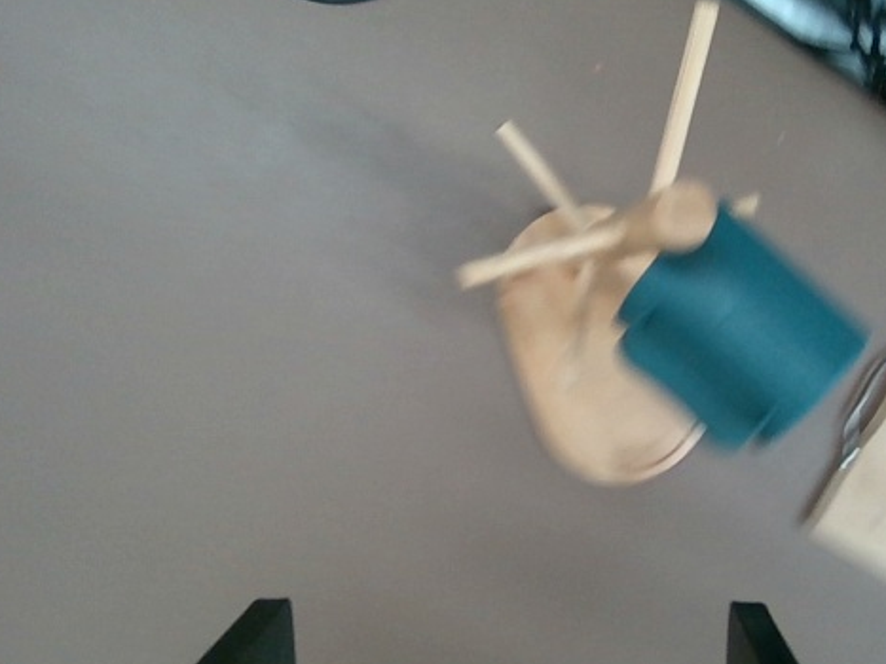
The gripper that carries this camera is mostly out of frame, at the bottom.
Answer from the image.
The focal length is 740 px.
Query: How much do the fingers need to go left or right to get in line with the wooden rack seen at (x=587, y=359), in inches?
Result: Roughly 1.3 in to the right.
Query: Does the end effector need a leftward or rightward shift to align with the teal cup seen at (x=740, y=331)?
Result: Right for the teal cup seen at (x=740, y=331).
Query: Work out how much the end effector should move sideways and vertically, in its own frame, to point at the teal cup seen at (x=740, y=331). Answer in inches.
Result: It's 3.6 in to the right and 2.5 in up.
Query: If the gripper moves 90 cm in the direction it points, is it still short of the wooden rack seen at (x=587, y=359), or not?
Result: no
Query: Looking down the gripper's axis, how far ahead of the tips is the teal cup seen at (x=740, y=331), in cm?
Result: Roughly 17.1 cm ahead of the tips.
